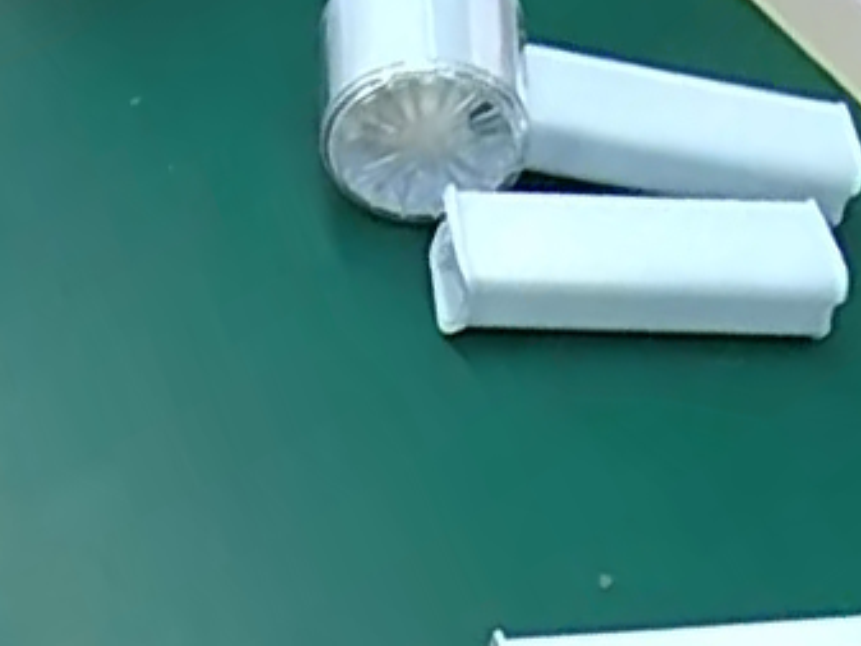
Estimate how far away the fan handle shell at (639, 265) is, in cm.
38.1
